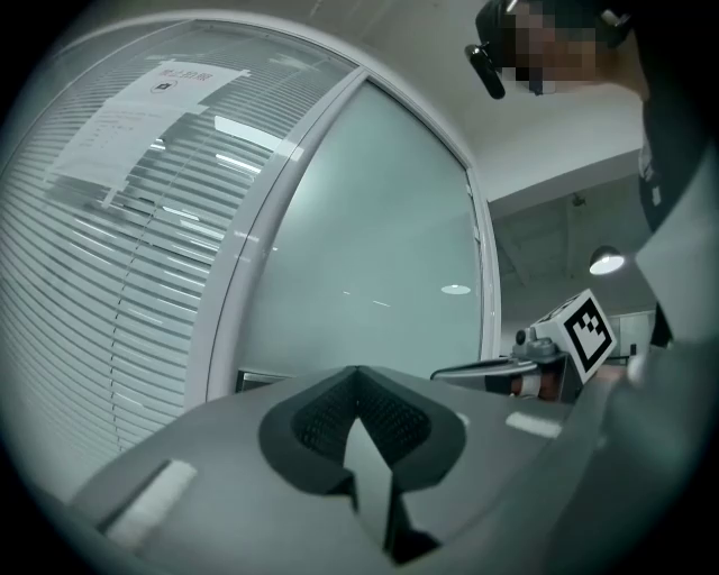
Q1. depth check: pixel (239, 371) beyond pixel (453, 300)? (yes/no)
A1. No.

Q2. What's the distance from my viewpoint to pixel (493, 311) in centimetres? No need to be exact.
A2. 65 centimeters.

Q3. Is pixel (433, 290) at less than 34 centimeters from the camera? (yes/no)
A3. No.

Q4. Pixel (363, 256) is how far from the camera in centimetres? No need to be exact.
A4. 37 centimeters.

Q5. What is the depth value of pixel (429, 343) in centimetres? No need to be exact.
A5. 45 centimeters.

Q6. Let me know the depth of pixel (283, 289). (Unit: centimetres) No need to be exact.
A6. 28 centimeters.

